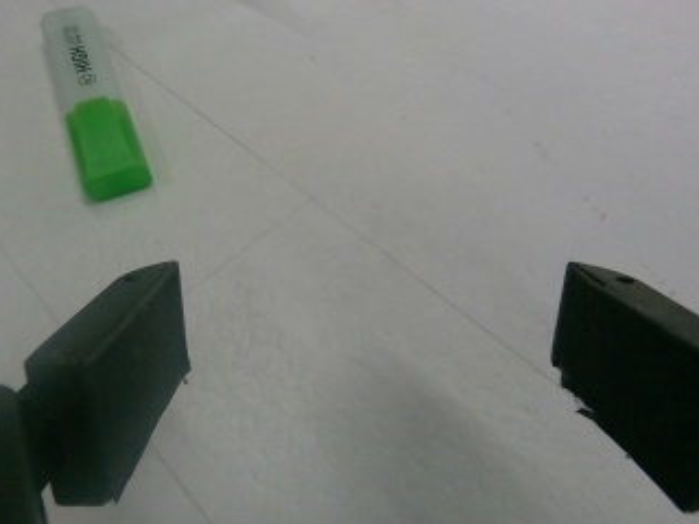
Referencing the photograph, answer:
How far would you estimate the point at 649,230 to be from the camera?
0.179 m

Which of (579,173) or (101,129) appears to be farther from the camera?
(579,173)

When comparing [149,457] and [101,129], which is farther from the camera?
[101,129]

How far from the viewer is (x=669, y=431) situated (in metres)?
0.072

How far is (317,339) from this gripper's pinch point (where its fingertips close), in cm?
4.0

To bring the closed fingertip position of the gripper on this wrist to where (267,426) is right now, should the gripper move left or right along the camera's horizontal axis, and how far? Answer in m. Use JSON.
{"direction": "left", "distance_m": 0.026}

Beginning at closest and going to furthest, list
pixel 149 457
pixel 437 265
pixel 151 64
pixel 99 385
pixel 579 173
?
pixel 99 385 → pixel 149 457 → pixel 437 265 → pixel 579 173 → pixel 151 64

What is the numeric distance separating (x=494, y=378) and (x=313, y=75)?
156 millimetres

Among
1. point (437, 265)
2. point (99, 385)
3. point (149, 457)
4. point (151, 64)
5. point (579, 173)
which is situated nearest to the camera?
point (99, 385)

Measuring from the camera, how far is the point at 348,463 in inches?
5.01

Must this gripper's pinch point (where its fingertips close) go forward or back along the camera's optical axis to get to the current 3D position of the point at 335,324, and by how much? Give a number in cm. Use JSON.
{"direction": "forward", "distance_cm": 3.7}

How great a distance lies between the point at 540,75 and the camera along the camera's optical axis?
0.750ft

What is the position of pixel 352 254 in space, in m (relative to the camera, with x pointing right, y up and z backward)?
(0.001, 0.003, -0.165)

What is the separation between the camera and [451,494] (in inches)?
4.93

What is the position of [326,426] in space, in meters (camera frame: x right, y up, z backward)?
(-0.007, -0.046, -0.132)

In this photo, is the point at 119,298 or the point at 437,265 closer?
the point at 119,298

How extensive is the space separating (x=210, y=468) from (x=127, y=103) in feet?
0.525

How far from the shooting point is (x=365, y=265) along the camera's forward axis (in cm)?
16.2

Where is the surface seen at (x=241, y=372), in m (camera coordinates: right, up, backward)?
(-0.032, -0.033, -0.139)

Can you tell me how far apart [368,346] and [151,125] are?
0.432 ft

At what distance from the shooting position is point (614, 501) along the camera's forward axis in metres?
0.128

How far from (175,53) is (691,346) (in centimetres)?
23.3

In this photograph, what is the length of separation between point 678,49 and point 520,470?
0.237 m

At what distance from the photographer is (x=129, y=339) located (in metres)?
0.072

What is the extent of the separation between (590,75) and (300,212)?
16.1 centimetres

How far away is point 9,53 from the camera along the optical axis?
0.221 metres

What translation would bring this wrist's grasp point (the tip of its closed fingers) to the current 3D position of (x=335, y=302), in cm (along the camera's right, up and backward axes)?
(-0.8, -0.7, -4.1)
